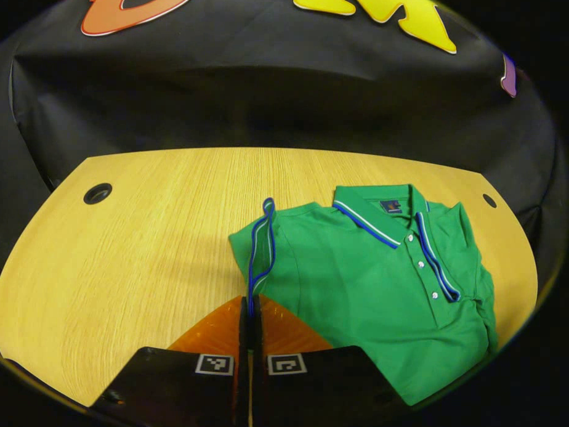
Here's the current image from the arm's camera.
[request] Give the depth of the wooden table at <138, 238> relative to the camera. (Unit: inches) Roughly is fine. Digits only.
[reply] 6
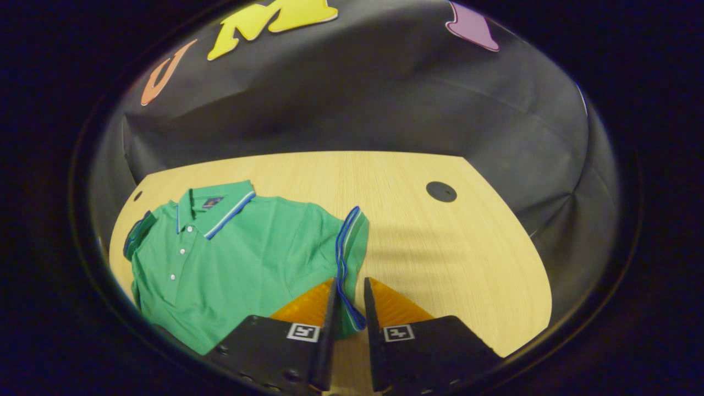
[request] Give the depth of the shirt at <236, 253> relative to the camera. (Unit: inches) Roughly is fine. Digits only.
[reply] 6
